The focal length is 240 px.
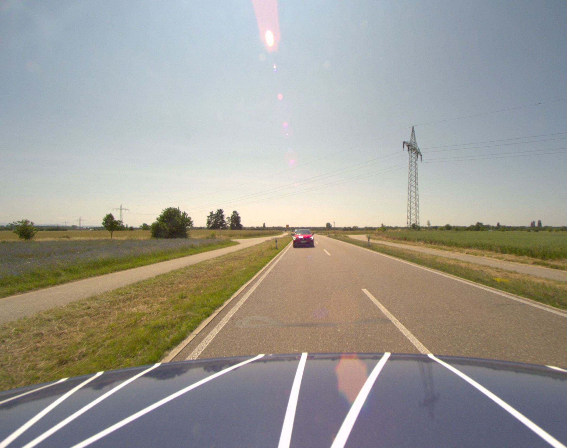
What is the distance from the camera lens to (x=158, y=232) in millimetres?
49321

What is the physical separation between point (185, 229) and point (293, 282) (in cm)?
4910

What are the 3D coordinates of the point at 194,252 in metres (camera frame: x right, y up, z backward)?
(-6.84, -2.24, -19.73)

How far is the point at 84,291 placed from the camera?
8.19 meters

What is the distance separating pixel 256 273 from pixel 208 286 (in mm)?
2057

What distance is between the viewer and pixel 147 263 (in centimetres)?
1393

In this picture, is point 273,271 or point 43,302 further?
point 273,271

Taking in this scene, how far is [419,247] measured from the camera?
2005 centimetres

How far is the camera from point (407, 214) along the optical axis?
201ft

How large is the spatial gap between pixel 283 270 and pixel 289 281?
225 cm

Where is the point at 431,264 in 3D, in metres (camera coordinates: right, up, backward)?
(6.39, -1.74, -9.94)

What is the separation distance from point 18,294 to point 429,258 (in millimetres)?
16386

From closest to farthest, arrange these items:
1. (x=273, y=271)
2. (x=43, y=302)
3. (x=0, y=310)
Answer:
(x=0, y=310) < (x=43, y=302) < (x=273, y=271)

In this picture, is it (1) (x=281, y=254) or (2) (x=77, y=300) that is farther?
(1) (x=281, y=254)

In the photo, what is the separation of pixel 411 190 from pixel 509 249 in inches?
2169

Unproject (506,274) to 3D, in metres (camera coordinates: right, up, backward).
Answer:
(8.06, -1.80, -8.05)

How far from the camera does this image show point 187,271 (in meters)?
11.0

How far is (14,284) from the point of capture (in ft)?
28.0

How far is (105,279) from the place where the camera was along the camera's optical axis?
10.3m

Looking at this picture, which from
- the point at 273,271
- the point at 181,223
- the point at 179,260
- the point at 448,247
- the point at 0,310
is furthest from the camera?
the point at 181,223

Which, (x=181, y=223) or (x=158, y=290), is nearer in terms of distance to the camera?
(x=158, y=290)

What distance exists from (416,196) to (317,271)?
60837 mm

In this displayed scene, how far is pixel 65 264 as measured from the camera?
11.1 metres
